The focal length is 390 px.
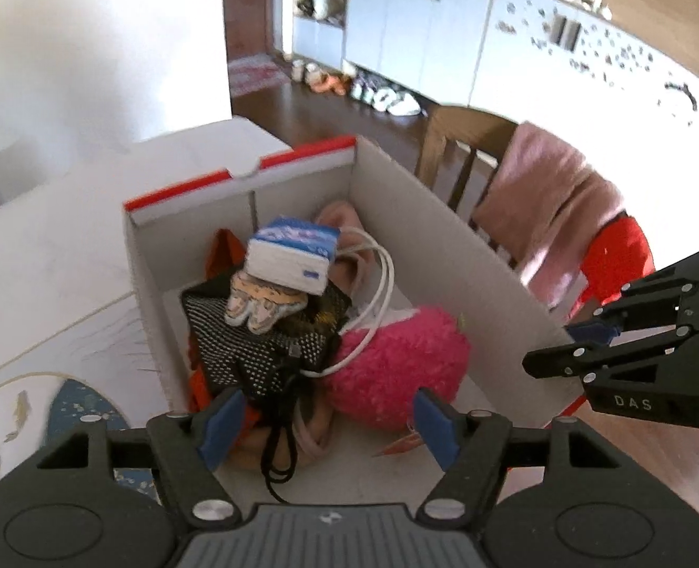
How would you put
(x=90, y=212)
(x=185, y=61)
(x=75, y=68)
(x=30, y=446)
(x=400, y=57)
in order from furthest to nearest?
1. (x=400, y=57)
2. (x=185, y=61)
3. (x=75, y=68)
4. (x=90, y=212)
5. (x=30, y=446)

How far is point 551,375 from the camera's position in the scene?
21.0cm

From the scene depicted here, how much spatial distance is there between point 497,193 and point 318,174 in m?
0.399

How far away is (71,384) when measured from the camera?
26.6cm

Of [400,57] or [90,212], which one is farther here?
[400,57]

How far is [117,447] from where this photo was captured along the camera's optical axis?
0.080 metres

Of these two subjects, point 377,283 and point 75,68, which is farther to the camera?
point 75,68

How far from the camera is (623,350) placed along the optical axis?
0.507 ft

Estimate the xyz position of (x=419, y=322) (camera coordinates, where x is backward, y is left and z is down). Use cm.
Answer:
(-23.4, -4.2, 2.3)

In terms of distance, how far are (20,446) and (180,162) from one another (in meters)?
0.391

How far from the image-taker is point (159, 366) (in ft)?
0.579

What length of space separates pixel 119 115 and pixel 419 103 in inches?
67.87

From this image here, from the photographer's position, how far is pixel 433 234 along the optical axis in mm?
293

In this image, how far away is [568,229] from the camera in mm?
529

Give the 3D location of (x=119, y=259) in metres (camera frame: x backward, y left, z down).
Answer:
(-0.358, 0.238, -0.028)

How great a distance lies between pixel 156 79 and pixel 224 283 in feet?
3.657

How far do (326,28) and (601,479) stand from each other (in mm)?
2874

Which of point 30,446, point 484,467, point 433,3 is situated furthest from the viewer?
point 433,3

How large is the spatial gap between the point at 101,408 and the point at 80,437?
23.5cm

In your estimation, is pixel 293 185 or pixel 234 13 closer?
pixel 293 185

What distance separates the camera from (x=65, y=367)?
0.274 m

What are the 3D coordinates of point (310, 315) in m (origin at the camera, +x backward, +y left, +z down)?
(-0.266, 0.027, 0.022)

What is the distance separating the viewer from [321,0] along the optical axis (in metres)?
2.255
